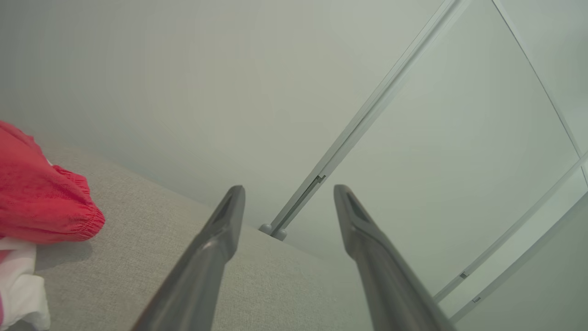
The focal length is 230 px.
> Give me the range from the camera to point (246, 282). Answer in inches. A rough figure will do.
Approximately 13 in
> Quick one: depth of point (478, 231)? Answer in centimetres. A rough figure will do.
Approximately 108 cm
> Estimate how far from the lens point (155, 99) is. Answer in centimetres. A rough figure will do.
Approximately 59 cm
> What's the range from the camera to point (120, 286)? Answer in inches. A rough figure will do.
Approximately 9 in
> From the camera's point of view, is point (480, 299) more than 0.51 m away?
Yes
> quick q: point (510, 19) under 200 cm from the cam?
Yes
